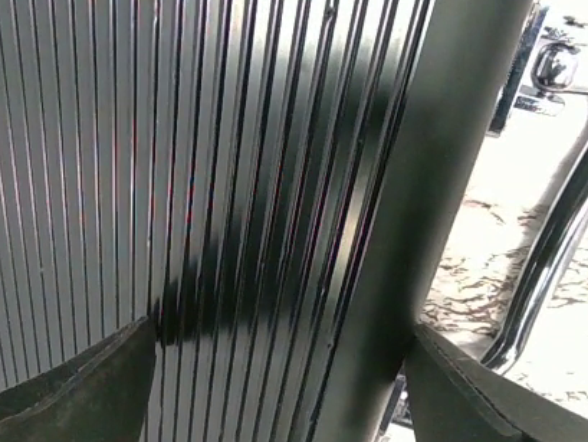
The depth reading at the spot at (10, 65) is 5 in.
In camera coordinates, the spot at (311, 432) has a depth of 6 in.
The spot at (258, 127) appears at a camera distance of 4 in.
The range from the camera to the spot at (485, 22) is 4 in.
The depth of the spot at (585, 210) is 6 in.
